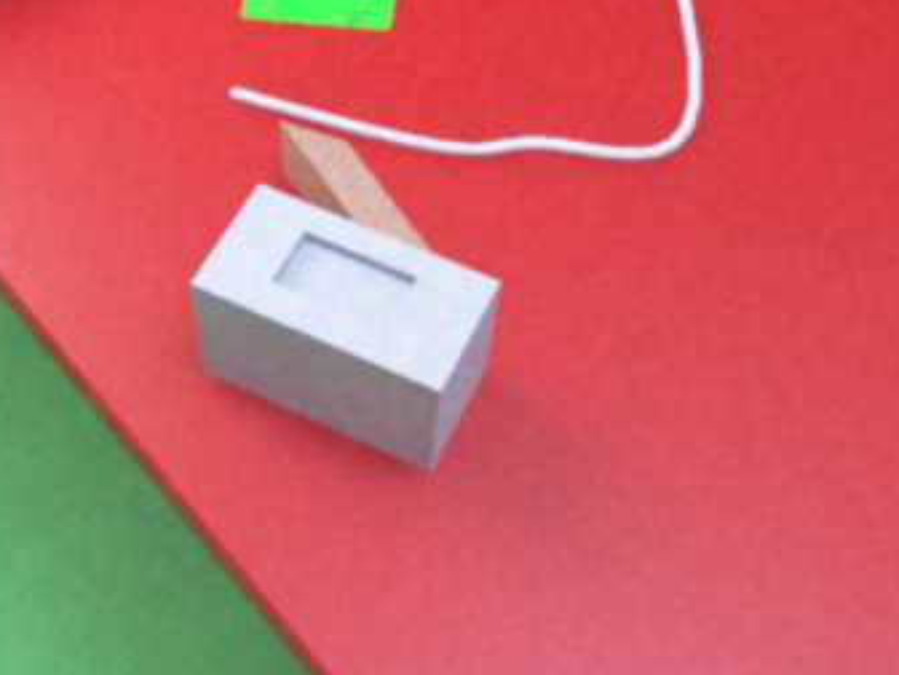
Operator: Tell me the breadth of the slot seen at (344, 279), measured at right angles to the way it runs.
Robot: roughly 3.1 cm
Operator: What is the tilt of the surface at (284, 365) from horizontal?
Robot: roughly 90°
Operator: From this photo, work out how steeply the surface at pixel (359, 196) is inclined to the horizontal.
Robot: roughly 44°
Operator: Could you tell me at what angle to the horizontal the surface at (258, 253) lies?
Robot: roughly 0°
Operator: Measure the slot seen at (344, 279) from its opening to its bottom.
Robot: roughly 0.8 cm
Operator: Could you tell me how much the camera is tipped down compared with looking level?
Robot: roughly 57°
